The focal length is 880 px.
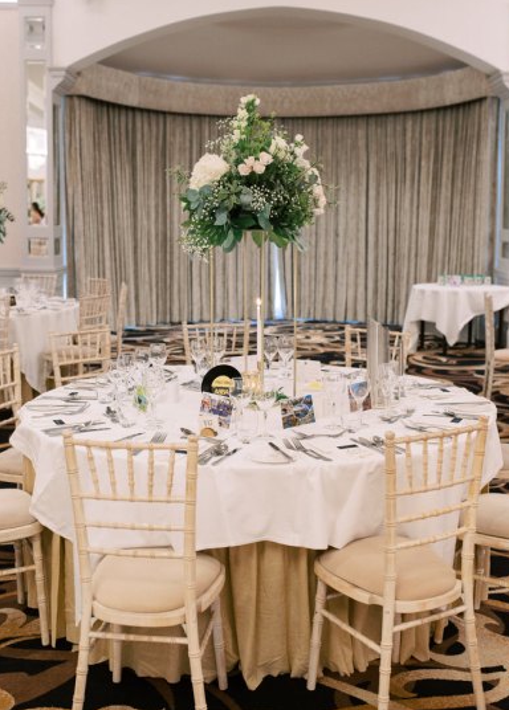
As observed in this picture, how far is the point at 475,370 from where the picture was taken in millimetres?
9158

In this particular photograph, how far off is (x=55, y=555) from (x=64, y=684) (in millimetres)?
464

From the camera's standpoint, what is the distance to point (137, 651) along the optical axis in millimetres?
3143

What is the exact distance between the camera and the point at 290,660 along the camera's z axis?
313 cm

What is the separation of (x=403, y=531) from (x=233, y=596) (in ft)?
2.09

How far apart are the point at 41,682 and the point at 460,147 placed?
10160 mm

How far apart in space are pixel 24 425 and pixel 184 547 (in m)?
1.10

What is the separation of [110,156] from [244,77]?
235 centimetres

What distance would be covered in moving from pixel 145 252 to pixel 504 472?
9.43m

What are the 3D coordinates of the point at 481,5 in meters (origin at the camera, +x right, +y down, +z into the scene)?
(2.50, -3.85, 9.64)

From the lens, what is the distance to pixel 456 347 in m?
10.8

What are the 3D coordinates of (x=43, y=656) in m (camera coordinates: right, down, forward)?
(-0.79, 1.13, 3.30)

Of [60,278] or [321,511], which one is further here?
[60,278]

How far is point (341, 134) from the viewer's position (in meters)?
13.0

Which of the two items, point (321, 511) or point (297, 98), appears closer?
point (321, 511)

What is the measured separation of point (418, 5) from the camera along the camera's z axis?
9478mm

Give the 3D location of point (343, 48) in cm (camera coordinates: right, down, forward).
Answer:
(123, -420, 1200)

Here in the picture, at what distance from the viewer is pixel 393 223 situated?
12813mm

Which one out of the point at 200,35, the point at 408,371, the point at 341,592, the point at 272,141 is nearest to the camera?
the point at 341,592

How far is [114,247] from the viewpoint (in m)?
12.3

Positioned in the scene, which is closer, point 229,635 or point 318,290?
point 229,635

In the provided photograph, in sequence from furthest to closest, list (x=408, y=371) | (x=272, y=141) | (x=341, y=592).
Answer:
(x=408, y=371) > (x=272, y=141) > (x=341, y=592)

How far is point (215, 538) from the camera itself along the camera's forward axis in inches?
115
